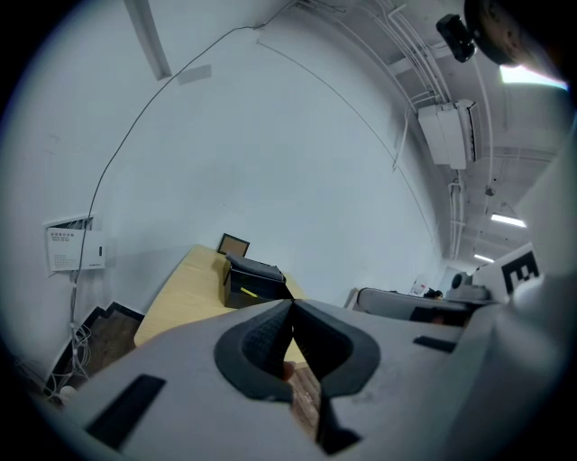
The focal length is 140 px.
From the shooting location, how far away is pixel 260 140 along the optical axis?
66.6 centimetres

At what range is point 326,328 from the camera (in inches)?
2.72

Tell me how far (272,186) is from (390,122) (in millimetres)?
1657

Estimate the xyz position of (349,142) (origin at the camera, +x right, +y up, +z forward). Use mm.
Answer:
(466, 688, 906)

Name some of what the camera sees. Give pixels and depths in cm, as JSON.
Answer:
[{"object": "box", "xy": [251, 281], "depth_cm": 49.5}]

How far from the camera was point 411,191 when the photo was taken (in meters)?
1.471

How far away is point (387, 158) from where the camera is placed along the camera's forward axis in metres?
1.135

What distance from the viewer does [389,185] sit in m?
1.202

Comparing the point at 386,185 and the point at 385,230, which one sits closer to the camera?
the point at 386,185

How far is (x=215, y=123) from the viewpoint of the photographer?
1.813 feet

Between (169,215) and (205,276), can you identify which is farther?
(169,215)

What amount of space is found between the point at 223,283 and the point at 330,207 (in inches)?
31.56

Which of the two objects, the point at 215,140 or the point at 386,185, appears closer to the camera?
the point at 215,140

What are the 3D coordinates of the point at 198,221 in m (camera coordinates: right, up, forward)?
(-0.467, 0.049, 0.624)

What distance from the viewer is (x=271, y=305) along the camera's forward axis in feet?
0.330

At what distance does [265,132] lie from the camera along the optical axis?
2.188ft

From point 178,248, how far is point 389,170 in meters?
1.866

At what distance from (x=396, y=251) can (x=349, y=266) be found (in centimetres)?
94.2
